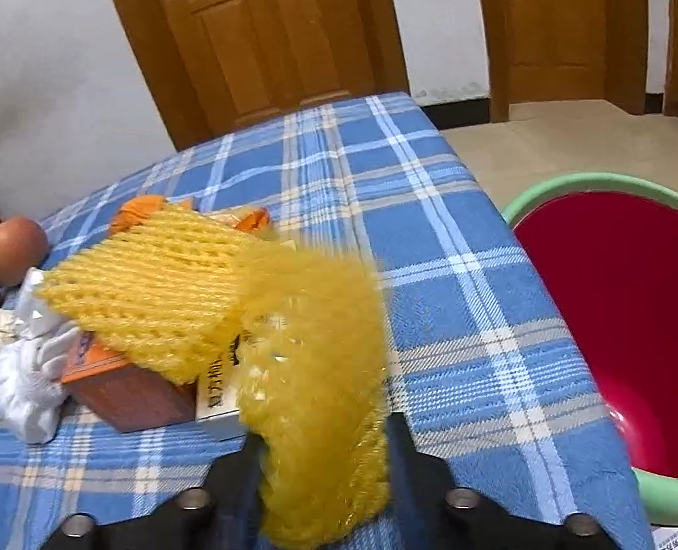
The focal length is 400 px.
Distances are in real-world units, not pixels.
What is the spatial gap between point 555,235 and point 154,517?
29.0cm

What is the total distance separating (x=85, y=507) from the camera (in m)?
0.126

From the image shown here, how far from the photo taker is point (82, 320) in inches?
4.70

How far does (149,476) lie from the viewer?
0.134 metres

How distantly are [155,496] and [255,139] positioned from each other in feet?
1.057

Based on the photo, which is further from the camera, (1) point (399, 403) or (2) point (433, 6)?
(2) point (433, 6)

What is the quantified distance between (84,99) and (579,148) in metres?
1.968

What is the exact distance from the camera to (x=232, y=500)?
0.246 ft

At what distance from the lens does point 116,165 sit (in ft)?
4.835

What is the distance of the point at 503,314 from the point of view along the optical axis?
157mm

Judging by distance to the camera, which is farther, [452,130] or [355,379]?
[452,130]

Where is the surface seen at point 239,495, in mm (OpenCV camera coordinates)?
(-22, 49, 77)

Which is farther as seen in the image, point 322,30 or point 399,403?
point 322,30

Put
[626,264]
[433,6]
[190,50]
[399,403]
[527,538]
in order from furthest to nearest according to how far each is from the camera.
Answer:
[190,50], [433,6], [626,264], [399,403], [527,538]

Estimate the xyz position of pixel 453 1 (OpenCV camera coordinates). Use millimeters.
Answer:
(433, -1064, 1218)

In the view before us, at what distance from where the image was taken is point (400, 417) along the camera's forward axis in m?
0.109

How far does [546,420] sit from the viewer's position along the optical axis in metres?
0.119

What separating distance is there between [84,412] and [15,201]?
1956 mm

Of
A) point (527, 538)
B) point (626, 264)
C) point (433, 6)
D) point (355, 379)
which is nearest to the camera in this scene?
point (527, 538)

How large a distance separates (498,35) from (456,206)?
5.149 feet

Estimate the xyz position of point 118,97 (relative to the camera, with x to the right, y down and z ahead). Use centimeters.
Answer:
(-85.4, -72.8, 128.8)

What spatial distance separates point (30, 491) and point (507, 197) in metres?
1.280

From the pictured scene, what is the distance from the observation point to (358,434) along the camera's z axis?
0.109 meters
